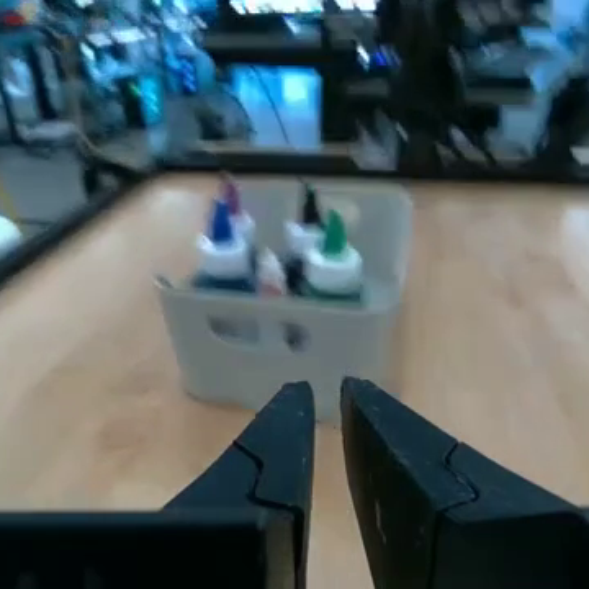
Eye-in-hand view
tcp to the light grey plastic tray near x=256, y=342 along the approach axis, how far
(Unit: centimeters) The light grey plastic tray near x=256, y=342: 17.0 cm.
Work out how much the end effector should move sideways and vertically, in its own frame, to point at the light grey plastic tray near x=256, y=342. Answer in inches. It's 0.8 in left and 2.6 in down in the gripper's frame.
